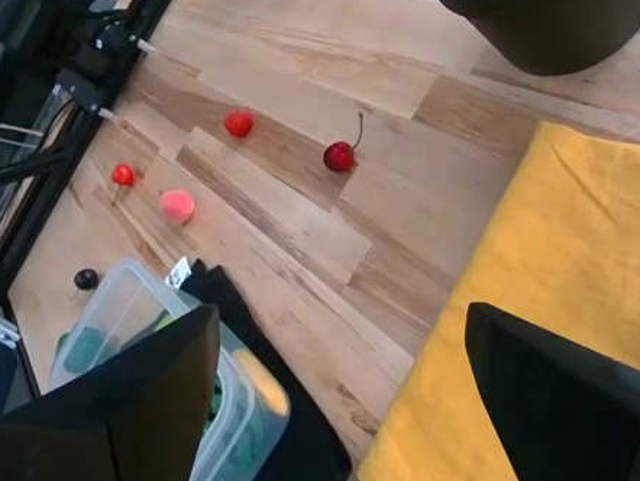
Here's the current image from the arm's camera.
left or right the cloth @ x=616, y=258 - right
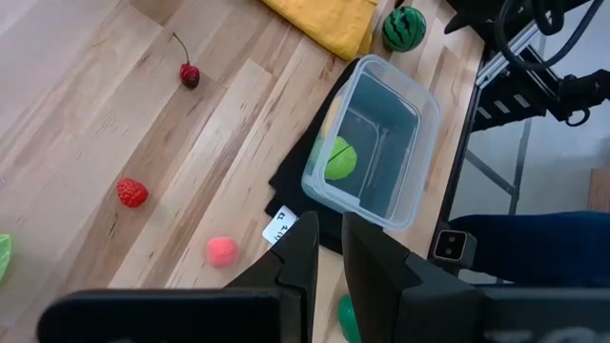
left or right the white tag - left
